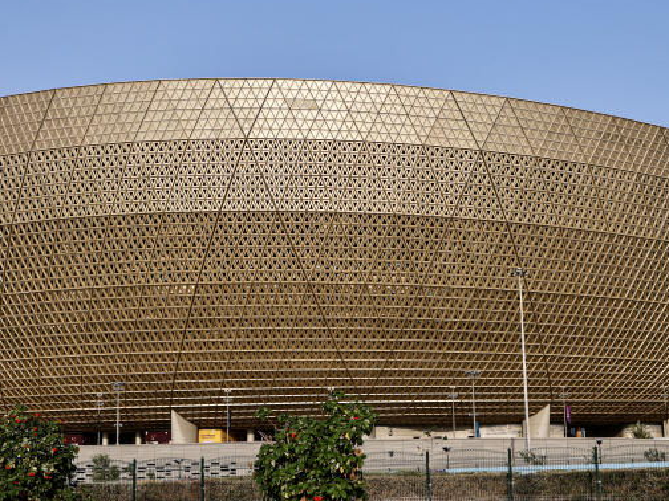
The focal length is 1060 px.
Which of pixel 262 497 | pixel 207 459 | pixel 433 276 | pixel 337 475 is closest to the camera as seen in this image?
pixel 337 475

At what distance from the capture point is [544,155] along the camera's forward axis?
48.8 metres

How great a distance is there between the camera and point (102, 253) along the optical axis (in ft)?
155

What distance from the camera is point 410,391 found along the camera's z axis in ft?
166

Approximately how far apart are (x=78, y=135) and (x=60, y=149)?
3.49 feet

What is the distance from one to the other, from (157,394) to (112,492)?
79.9 feet

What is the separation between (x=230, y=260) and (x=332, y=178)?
571cm

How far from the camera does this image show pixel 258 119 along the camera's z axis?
45.9 metres

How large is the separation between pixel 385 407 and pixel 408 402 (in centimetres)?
111

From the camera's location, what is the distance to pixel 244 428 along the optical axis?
5340 cm

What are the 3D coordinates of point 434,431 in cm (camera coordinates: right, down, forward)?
(507, 915, 5420)

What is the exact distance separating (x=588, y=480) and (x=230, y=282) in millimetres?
24576

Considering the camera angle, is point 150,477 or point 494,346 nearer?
point 150,477

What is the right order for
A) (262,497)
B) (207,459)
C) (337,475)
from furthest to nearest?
(207,459) > (262,497) > (337,475)

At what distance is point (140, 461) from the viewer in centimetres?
3987

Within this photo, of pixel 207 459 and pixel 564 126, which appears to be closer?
pixel 207 459

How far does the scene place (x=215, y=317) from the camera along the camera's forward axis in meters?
47.1

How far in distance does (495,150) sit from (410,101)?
14.8ft

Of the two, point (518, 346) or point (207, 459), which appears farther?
point (518, 346)

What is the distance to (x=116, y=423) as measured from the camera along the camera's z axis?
2032 inches

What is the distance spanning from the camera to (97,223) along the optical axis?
1850 inches

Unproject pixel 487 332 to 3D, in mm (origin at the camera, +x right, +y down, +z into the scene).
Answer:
(7061, 3747, 49091)

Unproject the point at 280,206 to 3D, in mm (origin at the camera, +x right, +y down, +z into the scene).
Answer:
(-2325, -1930, 45904)
